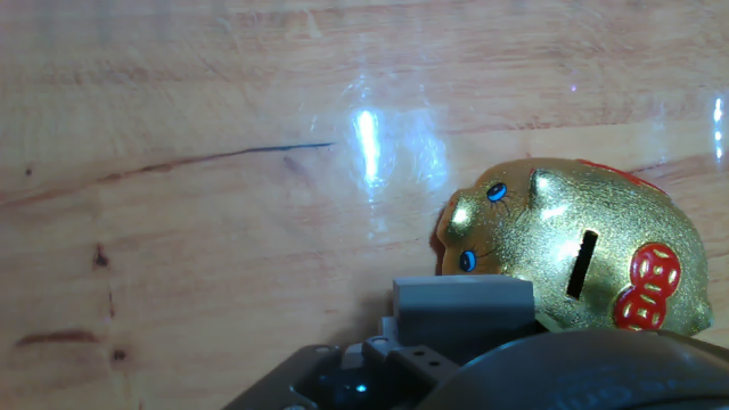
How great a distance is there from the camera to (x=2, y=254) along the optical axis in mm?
286

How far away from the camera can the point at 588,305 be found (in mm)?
270
